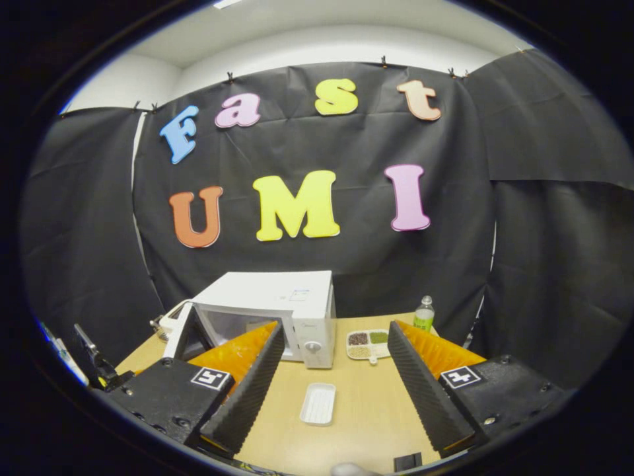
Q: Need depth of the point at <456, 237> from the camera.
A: I'd say 787 mm.
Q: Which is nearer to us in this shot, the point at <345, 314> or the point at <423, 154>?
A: That would be the point at <423, 154>.
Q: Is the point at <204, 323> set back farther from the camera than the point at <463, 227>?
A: No
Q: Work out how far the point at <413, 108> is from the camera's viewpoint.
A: Around 706 mm.
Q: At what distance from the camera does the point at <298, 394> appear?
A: Somewhere near 414 mm.
